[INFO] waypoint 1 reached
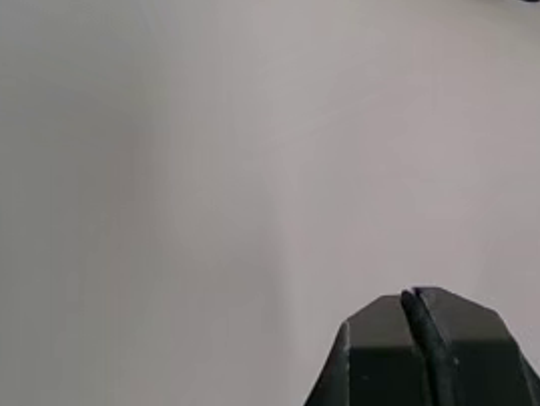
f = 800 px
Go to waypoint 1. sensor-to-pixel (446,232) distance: 180 mm
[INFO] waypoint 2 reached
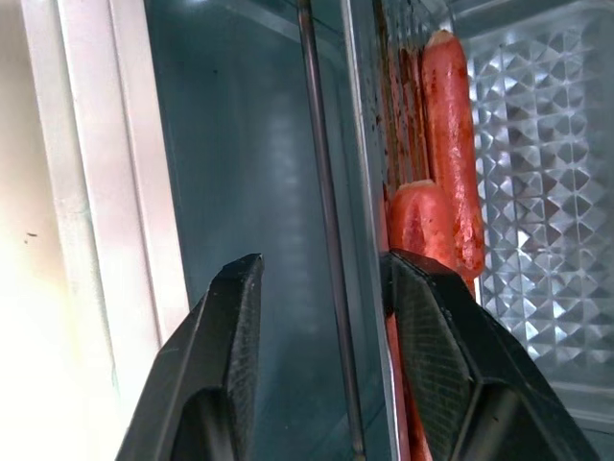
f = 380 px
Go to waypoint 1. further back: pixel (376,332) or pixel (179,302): Pixel (179,302)
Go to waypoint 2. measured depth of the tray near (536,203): 215 mm
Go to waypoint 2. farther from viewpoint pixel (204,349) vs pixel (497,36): Pixel (497,36)
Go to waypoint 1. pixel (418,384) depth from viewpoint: 68 mm
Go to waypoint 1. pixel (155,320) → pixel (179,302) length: 6 mm
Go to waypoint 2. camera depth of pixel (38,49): 85 mm
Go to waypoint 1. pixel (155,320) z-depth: 151 mm
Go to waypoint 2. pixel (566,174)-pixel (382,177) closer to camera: Pixel (382,177)
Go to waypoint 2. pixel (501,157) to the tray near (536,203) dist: 33 mm
